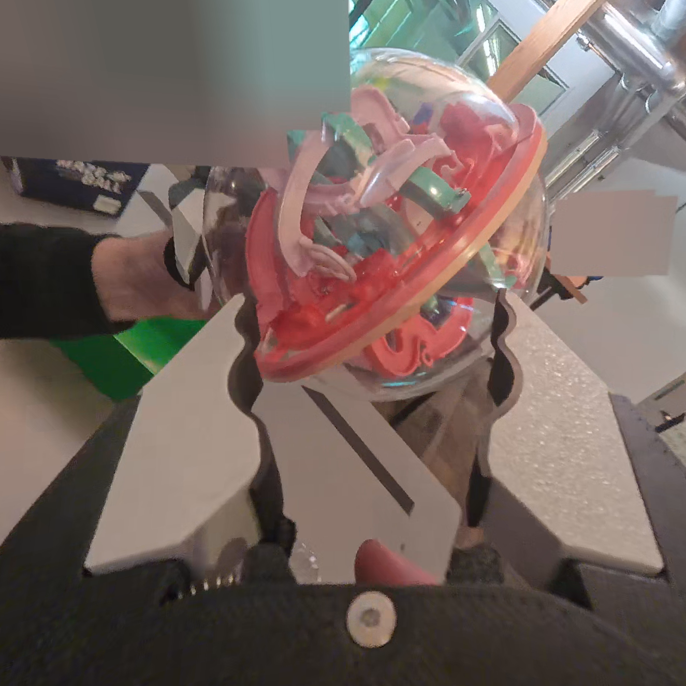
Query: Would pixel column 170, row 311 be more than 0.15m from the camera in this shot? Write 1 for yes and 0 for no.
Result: 1
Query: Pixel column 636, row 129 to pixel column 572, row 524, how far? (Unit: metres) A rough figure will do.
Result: Approximately 4.36m
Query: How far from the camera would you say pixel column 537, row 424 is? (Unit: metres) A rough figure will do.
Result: Approximately 0.08m
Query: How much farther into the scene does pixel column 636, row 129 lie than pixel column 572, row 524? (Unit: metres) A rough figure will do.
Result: Approximately 3.15m
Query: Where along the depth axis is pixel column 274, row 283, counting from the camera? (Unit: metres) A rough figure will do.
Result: Approximately 0.14m
